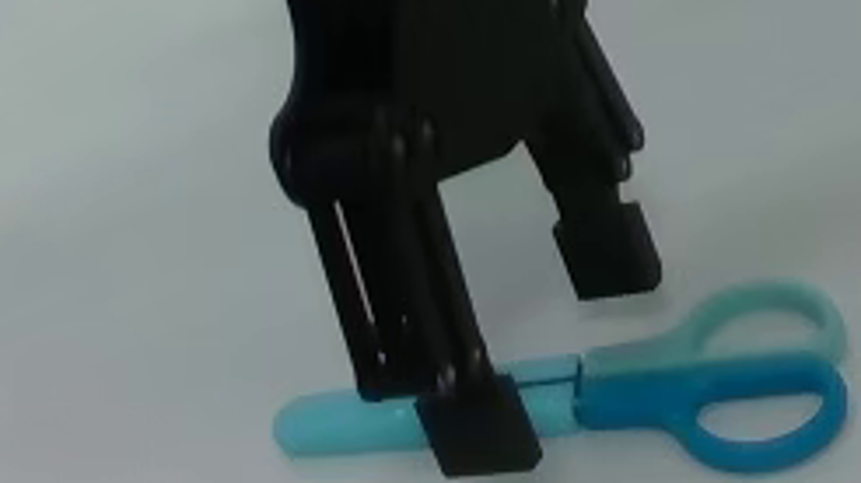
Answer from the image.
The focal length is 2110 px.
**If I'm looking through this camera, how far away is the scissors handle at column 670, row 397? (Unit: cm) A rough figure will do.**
roughly 43 centimeters

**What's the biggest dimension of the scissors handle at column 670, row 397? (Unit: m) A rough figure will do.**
roughly 0.05 meters

